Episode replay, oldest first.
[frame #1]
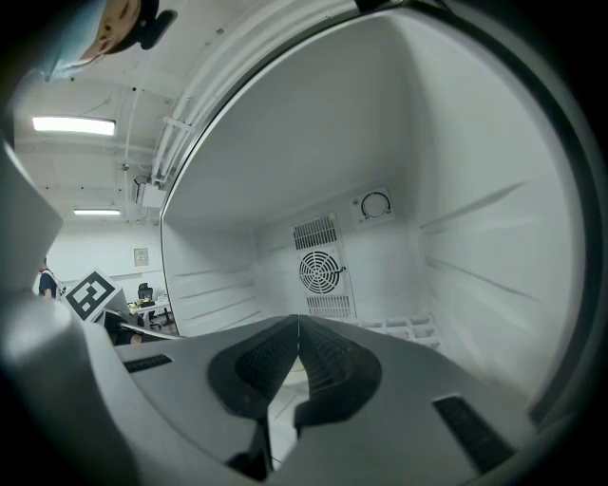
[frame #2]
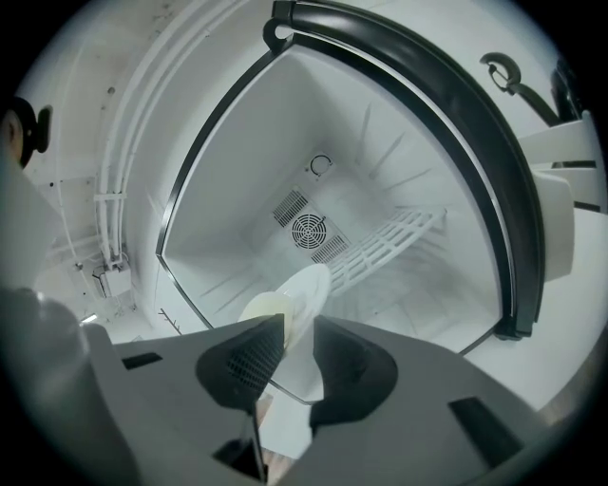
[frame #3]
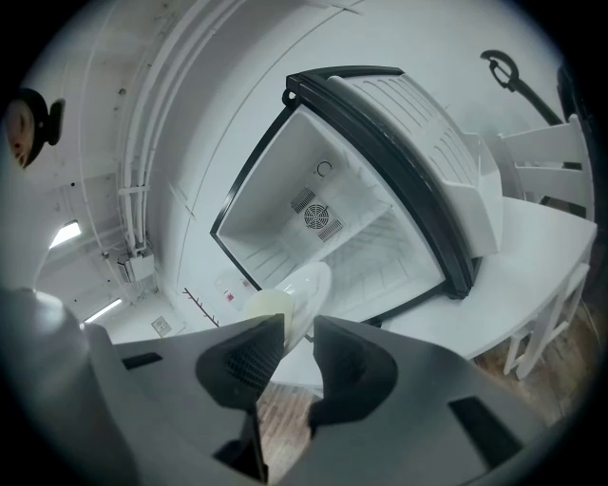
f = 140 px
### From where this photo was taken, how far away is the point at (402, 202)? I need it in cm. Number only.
19.1

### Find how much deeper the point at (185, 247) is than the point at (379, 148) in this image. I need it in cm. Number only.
154.7

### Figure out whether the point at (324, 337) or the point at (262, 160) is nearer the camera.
point at (324, 337)

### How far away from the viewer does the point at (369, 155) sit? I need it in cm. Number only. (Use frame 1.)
14.1

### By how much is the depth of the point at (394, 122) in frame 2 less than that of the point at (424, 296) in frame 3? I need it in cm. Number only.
13.7

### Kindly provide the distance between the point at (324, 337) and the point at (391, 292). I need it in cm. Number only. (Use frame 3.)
27.0

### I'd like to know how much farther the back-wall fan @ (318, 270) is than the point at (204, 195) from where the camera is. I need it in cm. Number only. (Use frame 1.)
8.7

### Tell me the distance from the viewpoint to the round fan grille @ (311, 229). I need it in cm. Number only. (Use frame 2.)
32.4

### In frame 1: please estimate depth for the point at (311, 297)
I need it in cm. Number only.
27.8

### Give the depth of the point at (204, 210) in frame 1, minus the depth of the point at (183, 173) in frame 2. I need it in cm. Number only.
6.5

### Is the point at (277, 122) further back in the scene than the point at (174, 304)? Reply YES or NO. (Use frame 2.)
NO

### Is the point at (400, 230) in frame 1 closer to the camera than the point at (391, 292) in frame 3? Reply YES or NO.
YES

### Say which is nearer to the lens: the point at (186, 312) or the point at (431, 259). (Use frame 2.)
point at (431, 259)

